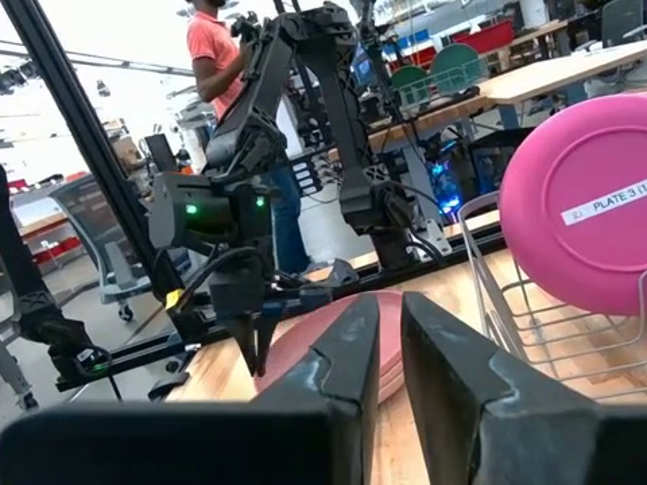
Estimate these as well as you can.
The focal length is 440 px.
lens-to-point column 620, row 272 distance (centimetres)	33.7
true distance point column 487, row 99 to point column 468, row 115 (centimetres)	11.6
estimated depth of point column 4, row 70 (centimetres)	397.6
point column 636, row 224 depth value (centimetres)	33.5
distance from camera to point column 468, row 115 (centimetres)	206.5
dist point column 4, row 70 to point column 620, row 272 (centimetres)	500.3
